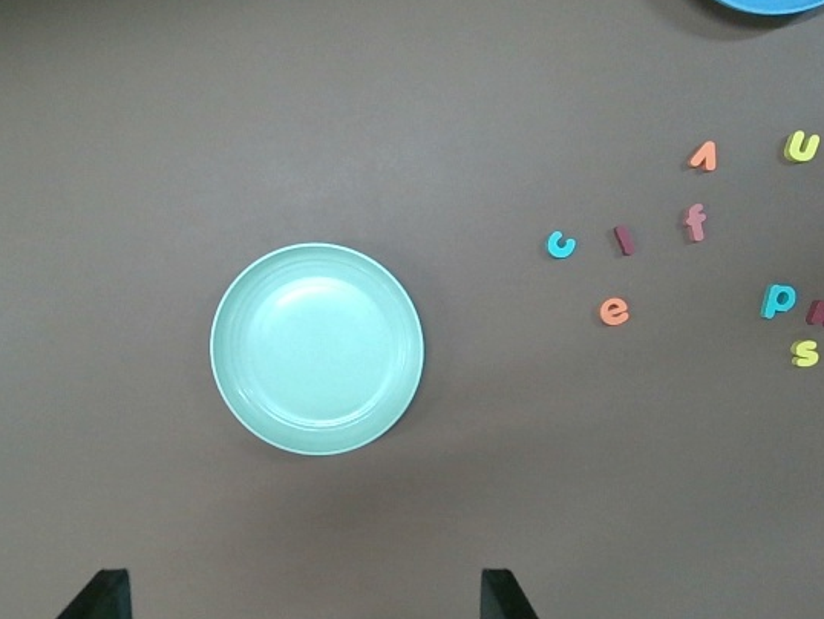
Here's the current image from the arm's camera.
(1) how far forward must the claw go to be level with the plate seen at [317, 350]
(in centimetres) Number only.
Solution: 40.7
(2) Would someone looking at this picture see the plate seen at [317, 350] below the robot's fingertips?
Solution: no
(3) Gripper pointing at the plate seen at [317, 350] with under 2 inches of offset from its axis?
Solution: yes
